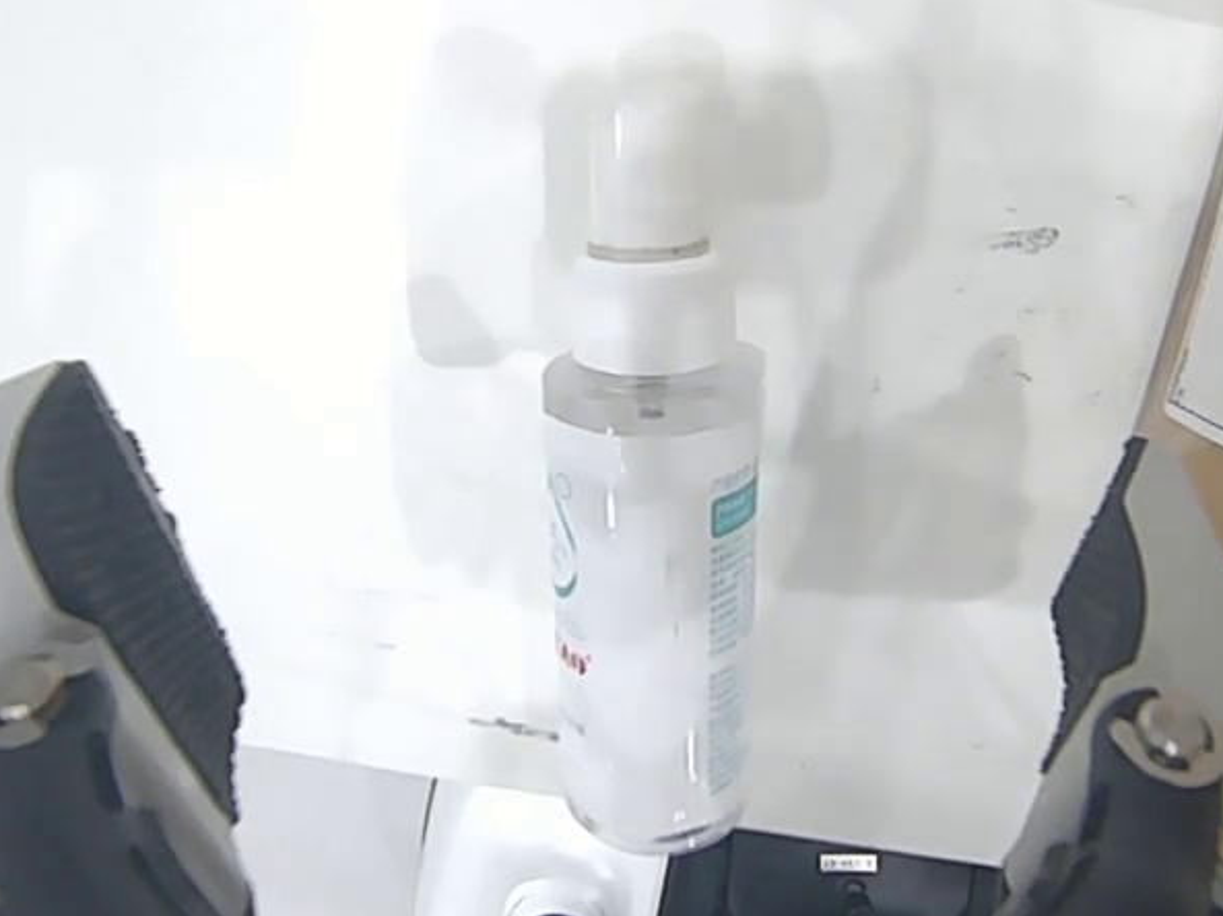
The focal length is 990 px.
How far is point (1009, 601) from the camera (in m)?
0.214
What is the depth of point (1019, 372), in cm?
19.7
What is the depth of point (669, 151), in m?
0.166
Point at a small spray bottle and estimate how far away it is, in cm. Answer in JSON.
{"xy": [658, 393], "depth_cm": 16.8}
